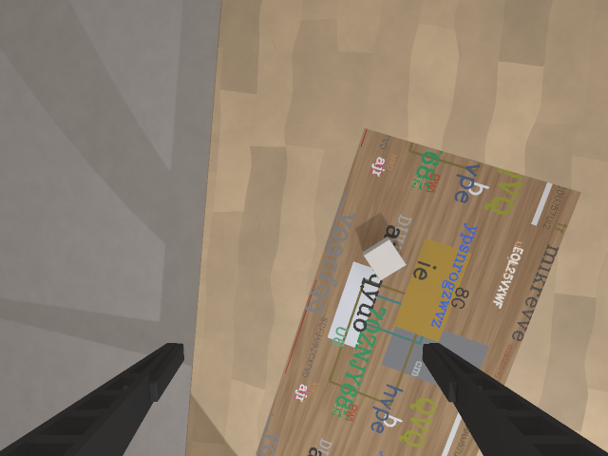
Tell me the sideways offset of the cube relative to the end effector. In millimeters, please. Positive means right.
89

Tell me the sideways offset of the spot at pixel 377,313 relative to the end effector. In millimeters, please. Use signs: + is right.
89

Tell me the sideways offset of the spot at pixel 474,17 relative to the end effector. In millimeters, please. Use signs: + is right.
192

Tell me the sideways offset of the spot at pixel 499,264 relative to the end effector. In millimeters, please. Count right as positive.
224

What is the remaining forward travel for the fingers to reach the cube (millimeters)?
278

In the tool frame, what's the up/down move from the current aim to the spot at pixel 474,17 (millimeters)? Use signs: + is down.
-228

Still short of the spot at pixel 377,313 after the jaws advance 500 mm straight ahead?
No.

